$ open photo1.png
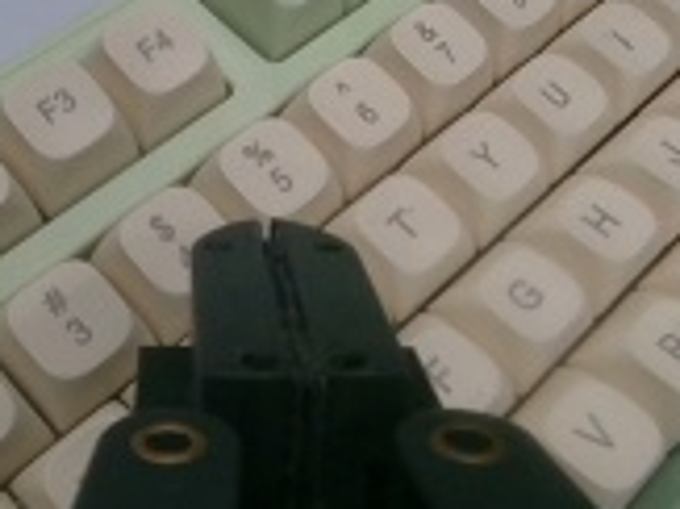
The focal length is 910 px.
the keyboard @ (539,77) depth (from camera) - 15.7 cm
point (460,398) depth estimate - 12.5 cm
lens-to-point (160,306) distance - 12.2 cm
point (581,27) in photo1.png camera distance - 16.5 cm
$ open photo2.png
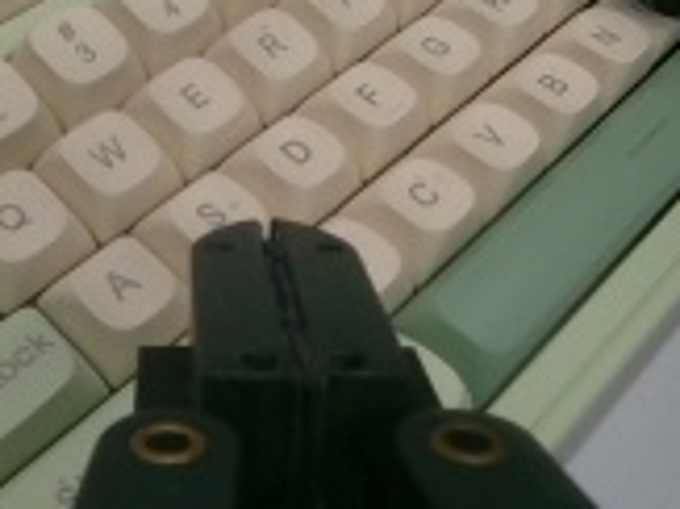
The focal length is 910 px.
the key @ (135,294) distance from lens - 12.7 cm
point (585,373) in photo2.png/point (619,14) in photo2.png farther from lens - point (619,14) in photo2.png
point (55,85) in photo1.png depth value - 13.0 cm
